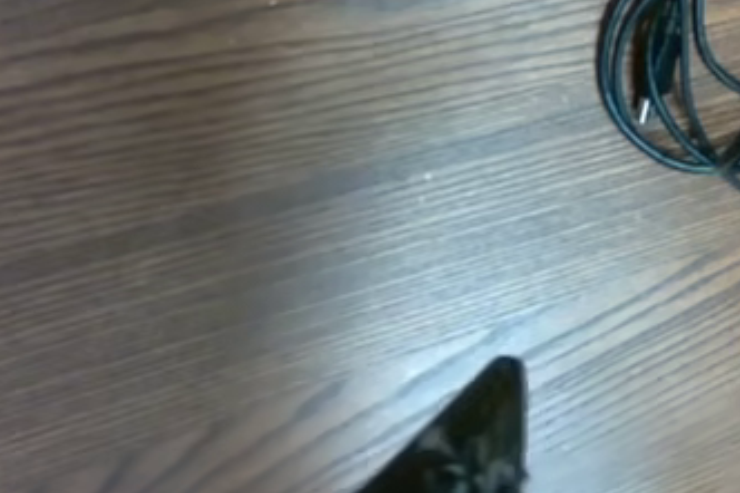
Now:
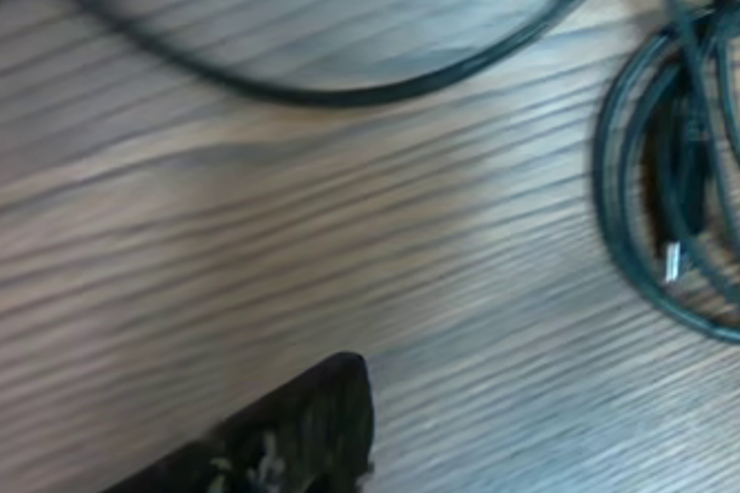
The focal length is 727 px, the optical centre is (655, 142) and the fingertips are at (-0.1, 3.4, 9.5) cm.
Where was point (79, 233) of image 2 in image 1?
[263, 41]
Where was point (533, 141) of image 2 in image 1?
[563, 17]
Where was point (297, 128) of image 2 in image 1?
out of view
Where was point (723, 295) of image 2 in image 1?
[673, 136]
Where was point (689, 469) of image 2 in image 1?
[631, 245]
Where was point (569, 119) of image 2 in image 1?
[588, 4]
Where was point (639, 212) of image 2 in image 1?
[625, 74]
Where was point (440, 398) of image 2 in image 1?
[479, 177]
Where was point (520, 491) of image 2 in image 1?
[522, 243]
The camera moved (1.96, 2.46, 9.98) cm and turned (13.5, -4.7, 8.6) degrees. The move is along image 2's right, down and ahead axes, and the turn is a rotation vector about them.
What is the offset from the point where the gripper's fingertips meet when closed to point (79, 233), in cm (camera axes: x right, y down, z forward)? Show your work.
Same point in image 1: (263, 41)
Lens distortion: small
Corrected for the turn = (263, 41) rotated by (-13.5, 4.7, -8.6) degrees = (338, 267)
Disparity in x = 338 - 79 = 259 px
Pixels from centre = 338 - 655 = -317 px
Depth = (focal length × move right - pixels from centre × move ahead) / disparity = (727 × 1.96 - (-317) × 9.98) / 259 = (1424.92 - (-3163.66)) / 259 = 4588.58 / 259 = 17.7 cm
Right of the camera ≈ -14.2 cm
Down from the camera ≈ 2.2 cm
From the fingertips = (right, down, depth) - fingertips = (-14.2, 2.2, 17.7) - (-0.1, 3.4, 9.5) = (-14.1, -1.2, 8.2) cm
Between the fingers? no
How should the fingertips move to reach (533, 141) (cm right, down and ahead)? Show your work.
Same point in image 1: (563, 17)
Lens distortion: small
Corrected for the turn = (563, 17) rotated by (-13.5, 4.7, -8.6) degrees = (619, 200)
Disparity in x = 619 - 533 = 86 px
Pixels from centre = 619 - 655 = -36 px
Depth = (focal length × move right - pixels from centre × move ahead) / disparity = (727 × 1.96 - (-36) × 9.98) / 86 = (1424.92 - (-359.28)) / 86 = 1784.2 / 86 = 20.7 cm
Right of the camera = (x - centre x) × depth / focal length = (533 - 655) × 20.7 / 727 = -3.5 cm
Down from the camera = (y - centre y) × depth / focal length = (141 - 142) × 20.7 / 727 = 0.0 cm
From the fingertips = (right, down, depth) - fingertips = (-3.5, 0.0, 20.7) - (-0.1, 3.4, 9.5) = (-3.4, -3.4, 11.2) cm
Between the fingers? no
